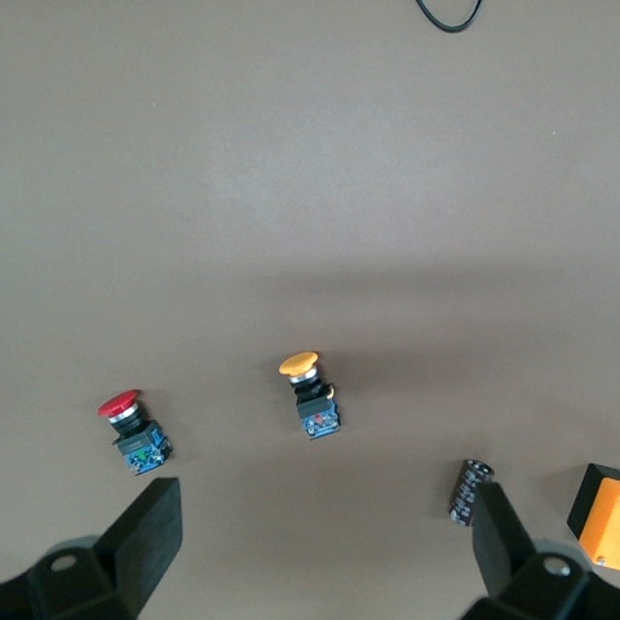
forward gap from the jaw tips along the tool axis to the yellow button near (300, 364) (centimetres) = 31
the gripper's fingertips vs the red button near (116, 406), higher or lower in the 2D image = lower
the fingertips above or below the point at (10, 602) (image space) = above
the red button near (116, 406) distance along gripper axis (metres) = 0.31
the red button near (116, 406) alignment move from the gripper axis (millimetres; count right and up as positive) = (-226, -68)
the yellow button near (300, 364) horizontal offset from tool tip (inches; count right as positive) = -2
